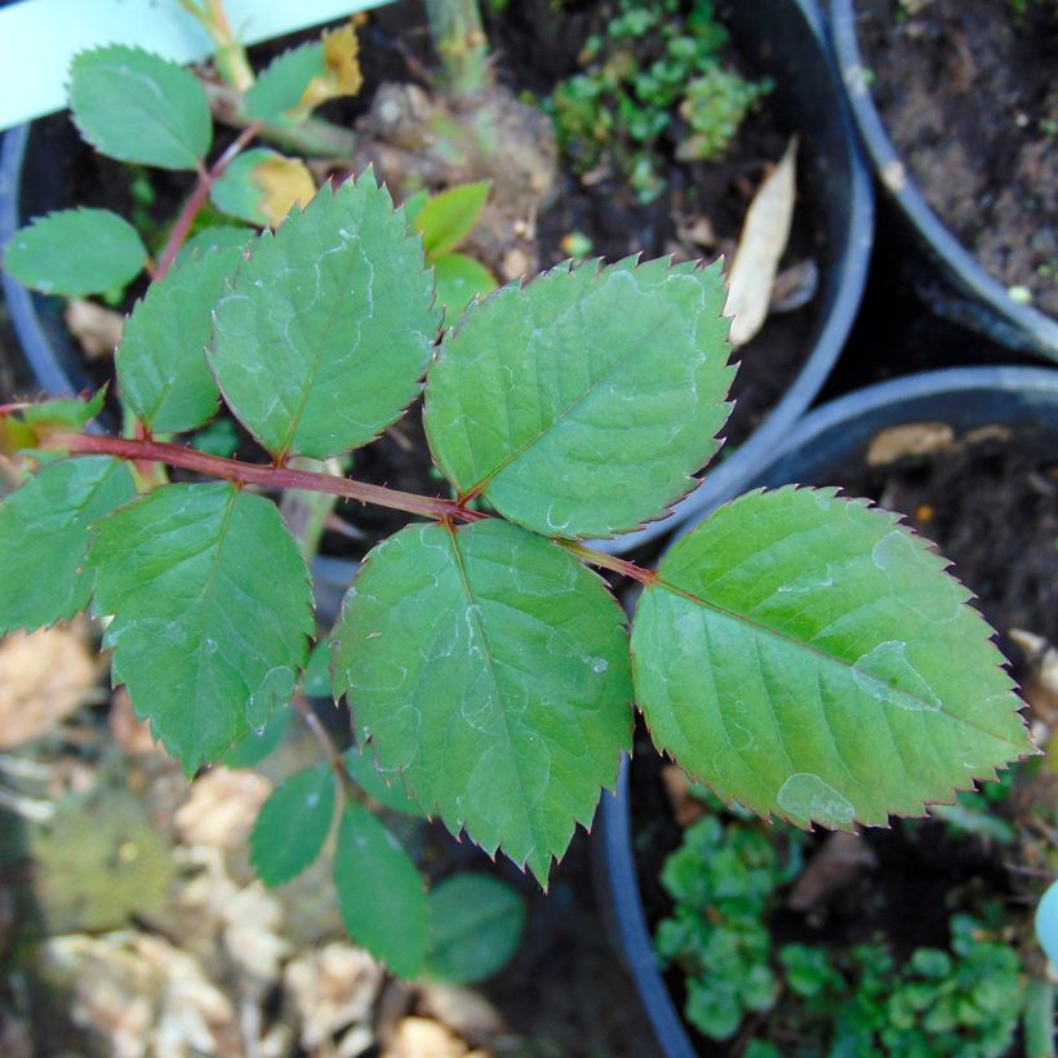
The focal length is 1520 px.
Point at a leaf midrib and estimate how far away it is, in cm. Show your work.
Pixel: (822, 657)
Edge pixels: (657, 579), (1016, 745)
Span in the image = √((1016 - 657)² + (745 - 579)²) = 396 px
Physical span ≈ 5.8 cm
Distance = focal length × physical span / span in the image = 1520 × 5.8 / 396 = 22.3 cm
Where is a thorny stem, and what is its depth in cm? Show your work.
Pixel: (311, 485)
Edge pixels: (53, 434), (652, 573)
Span in the image = √((652 - 53)² + (573 - 434)²) = 615 px
Physical span ≈ 9.3 cm
Distance = focal length × physical span / span in the image = 1520 × 9.3 / 615 = 23.0 cm
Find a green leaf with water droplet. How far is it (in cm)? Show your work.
Pixel: (822, 662)
Edge pixels: (652, 585), (1031, 751)
Span in the image = √((1031 - 652)² + (751 - 585)²) = 414 px
Physical span ≈ 6.0 cm
Distance = focal length × physical span / span in the image = 1520 × 6.0 / 414 = 22.0 cm
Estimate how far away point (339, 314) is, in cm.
23.1
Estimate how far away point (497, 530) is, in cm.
22.8
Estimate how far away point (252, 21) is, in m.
0.325
